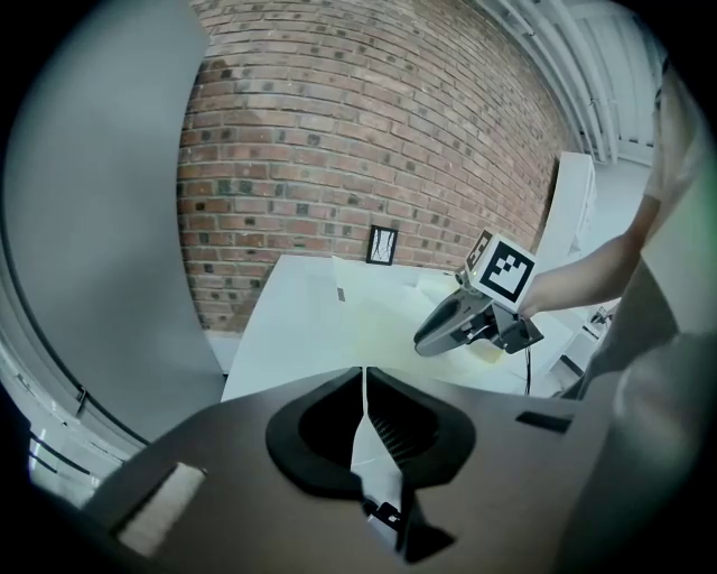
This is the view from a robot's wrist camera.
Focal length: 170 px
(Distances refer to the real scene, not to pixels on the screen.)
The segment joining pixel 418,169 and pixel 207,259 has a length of 879 mm.
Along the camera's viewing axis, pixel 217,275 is 543 mm out.
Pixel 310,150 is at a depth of 458 mm.
